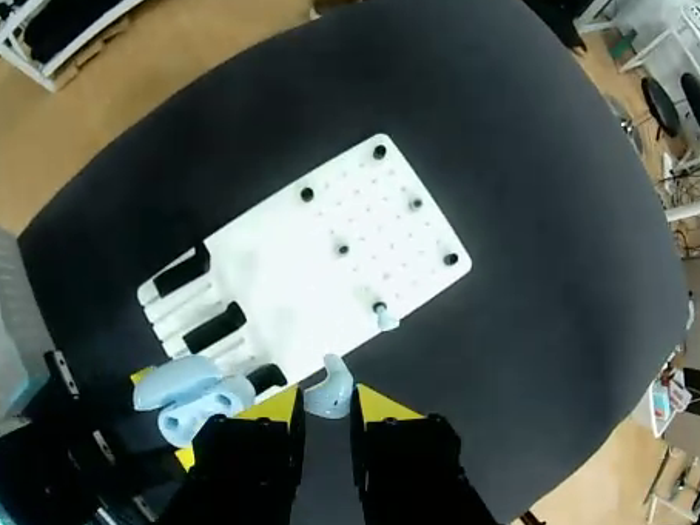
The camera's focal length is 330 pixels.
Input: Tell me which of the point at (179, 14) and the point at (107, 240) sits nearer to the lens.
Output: The point at (107, 240)
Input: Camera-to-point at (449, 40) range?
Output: ~0.333 m
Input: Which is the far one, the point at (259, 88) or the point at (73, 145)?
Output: The point at (73, 145)
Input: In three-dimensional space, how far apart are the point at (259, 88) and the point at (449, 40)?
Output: ~0.245 m
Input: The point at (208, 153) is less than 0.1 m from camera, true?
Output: No
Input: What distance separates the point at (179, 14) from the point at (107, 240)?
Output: ~1.589 m
